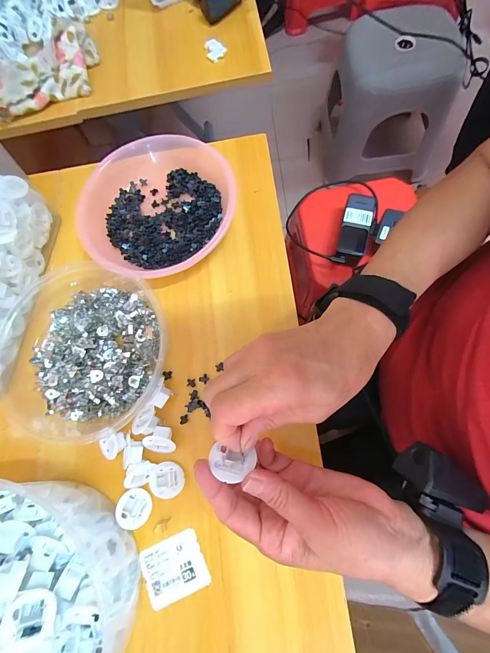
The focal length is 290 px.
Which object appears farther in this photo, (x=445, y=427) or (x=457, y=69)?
(x=457, y=69)

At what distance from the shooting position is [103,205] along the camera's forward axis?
381 mm

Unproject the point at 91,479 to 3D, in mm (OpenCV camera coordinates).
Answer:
(-165, 164, 315)

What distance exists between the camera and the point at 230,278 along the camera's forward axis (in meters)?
0.35

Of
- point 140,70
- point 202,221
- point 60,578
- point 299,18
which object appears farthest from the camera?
point 299,18

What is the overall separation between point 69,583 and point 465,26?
1.36 metres

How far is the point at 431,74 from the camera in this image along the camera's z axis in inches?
26.81

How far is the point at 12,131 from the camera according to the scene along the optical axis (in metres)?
0.46

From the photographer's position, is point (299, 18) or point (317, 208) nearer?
point (317, 208)

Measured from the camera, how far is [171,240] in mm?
361

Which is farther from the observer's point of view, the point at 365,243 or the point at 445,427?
the point at 365,243

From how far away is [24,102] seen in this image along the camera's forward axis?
43.0 cm

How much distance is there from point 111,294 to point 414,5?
1.04 metres

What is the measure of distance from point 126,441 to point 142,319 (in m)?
0.13

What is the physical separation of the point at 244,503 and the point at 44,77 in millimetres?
617

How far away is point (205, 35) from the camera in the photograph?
0.47 m

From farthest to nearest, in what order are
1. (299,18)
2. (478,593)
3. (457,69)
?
(299,18), (457,69), (478,593)

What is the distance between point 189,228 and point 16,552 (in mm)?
352

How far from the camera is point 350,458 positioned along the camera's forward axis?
1.150ft

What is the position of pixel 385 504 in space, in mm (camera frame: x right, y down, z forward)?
(100, 126, 207)

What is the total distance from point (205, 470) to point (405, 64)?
0.93 metres

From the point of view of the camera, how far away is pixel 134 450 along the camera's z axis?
29.1cm

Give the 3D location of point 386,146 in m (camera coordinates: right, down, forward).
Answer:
(0.389, -0.496, 0.806)
